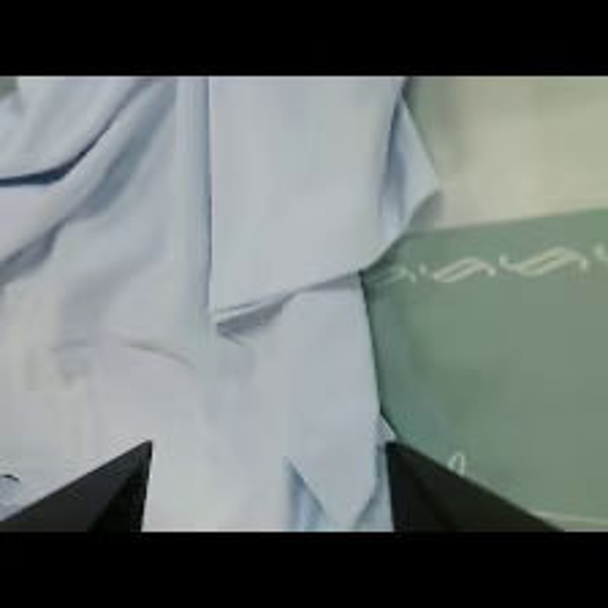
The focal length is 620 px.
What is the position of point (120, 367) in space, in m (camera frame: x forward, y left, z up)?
(0.453, 0.104, -0.022)

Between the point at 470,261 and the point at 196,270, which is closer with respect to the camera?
the point at 470,261

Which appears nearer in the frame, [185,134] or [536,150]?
[536,150]

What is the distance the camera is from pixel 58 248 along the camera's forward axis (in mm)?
453

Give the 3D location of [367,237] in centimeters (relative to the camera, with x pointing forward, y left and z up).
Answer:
(29.9, -5.0, 4.8)

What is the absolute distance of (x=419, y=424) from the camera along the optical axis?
310mm

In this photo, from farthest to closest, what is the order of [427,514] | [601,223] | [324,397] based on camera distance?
1. [324,397]
2. [601,223]
3. [427,514]

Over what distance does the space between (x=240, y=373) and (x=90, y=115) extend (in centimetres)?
18.5

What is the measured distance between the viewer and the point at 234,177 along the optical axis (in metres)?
0.340

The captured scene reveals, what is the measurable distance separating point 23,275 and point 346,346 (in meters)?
0.294

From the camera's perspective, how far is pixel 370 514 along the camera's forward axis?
0.343m

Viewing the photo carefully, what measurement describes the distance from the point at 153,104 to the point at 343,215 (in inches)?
5.41

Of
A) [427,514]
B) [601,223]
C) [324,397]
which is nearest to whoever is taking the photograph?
[427,514]

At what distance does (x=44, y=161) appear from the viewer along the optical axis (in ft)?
1.410

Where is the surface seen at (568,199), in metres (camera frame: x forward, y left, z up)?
(0.240, -0.117, 0.053)

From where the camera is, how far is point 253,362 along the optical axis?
369 millimetres

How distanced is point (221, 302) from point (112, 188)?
0.112m

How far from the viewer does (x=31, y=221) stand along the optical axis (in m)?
0.455

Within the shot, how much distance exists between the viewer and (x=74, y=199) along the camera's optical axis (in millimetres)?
421

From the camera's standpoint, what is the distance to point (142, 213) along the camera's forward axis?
392mm

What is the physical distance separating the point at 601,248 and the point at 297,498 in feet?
0.721

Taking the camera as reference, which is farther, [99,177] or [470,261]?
[99,177]

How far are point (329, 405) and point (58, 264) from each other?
0.791ft
